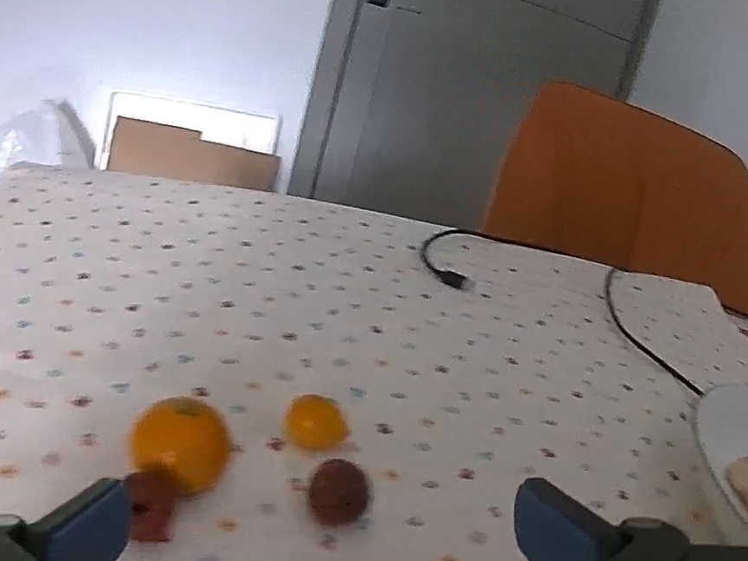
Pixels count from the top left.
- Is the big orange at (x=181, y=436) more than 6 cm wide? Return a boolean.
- false
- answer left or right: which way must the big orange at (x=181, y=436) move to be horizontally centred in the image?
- right
